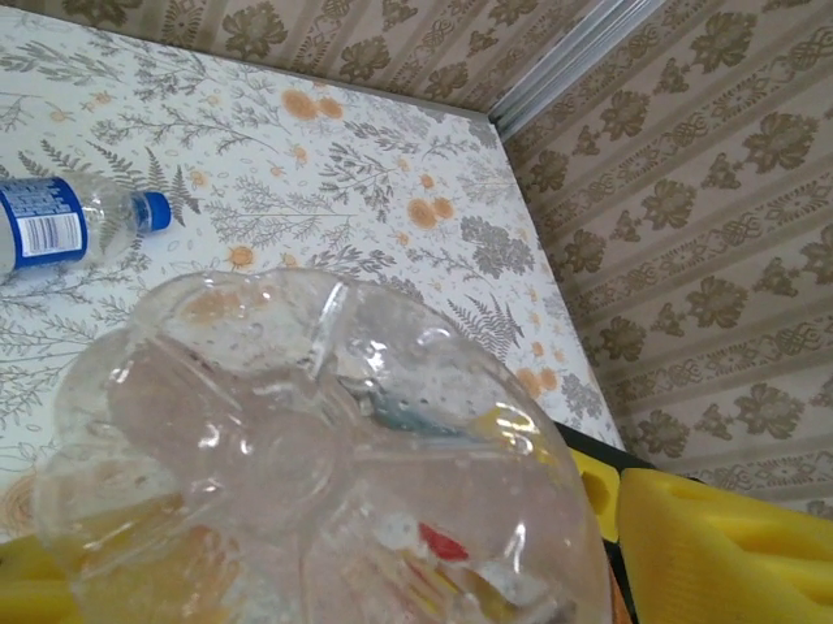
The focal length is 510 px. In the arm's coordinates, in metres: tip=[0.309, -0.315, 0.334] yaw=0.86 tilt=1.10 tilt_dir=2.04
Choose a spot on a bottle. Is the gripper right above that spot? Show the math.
Bottle: at (73, 217)
Where the gripper would land: (131, 570)
Error right in the picture: about -0.094 m
Error up in the picture: about 0.198 m
Picture right, in the arm's axes = (cos(yaw), sin(yaw)) = (cos(0.86), sin(0.86)) = (0.652, 0.758)
Picture up, in the arm's axes = (-sin(yaw), cos(yaw)) = (-0.758, 0.652)
Move = error right * picture right + error up * picture up = -0.094 * (0.652, 0.758) + 0.198 * (-0.758, 0.652) = (-0.211, 0.058) m
Target = tip + move = (0.309, -0.315) + (-0.211, 0.058) = (0.098, -0.257) m
Distance to move = sqrt((-0.211)^2 + 0.058^2) = 0.219 m
Lined up (within 0.02 m)? 0.219 >= 0.02, so no
